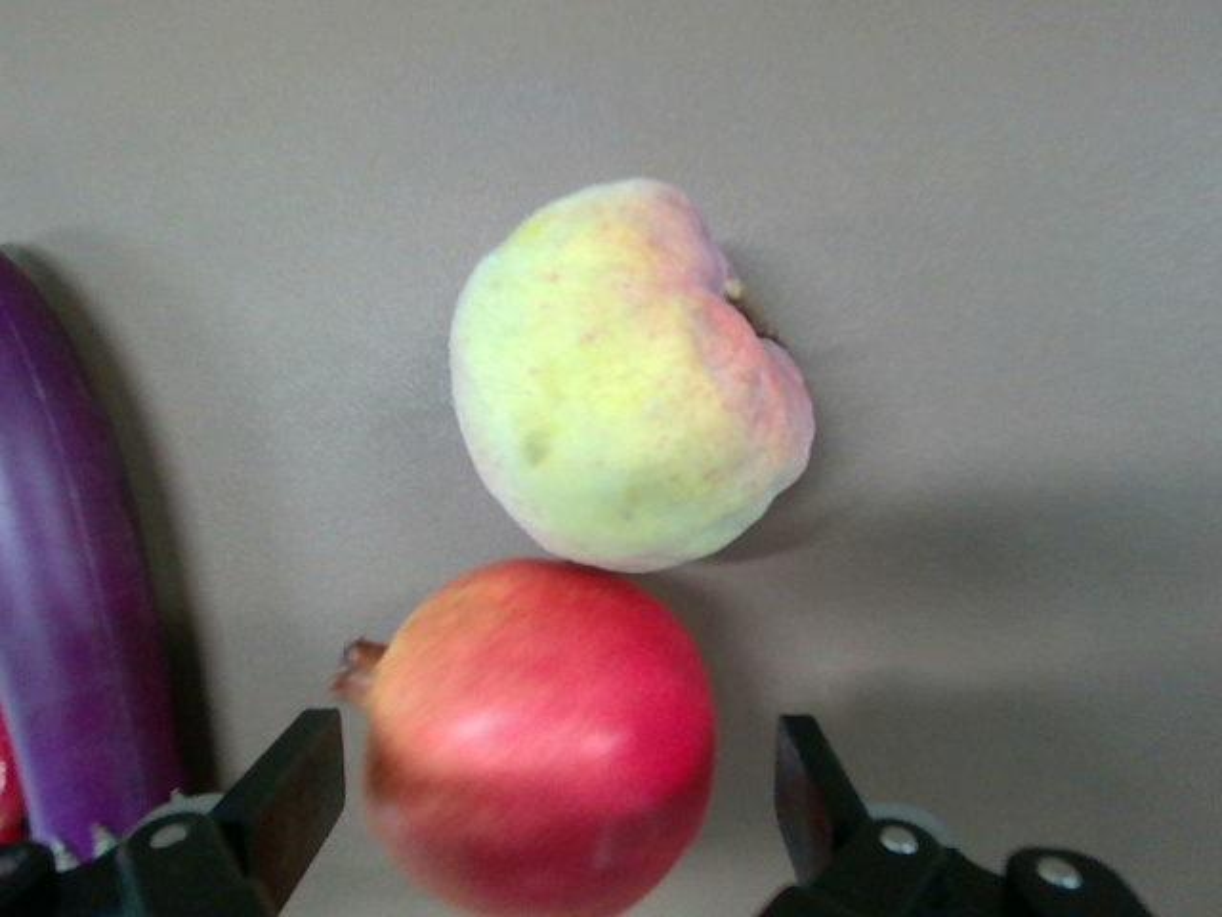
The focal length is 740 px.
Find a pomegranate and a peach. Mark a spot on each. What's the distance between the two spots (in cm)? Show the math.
Pomegranate: pixel (537, 705), depth ≈ 13.7 cm
Peach: pixel (634, 421), depth ≈ 12.9 cm
Difference in the image plane ≈ 5.5 cm
Depth difference = 13.7 - 12.9 = 0.8 cm
Distance = sqrt(difference in the image plane^2 + depth difference^2) = sqrt(5.5^2 + 0.8^2) = 5.6 cm
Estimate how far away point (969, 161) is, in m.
0.182
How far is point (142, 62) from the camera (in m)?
0.221
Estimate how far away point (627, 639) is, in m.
0.148
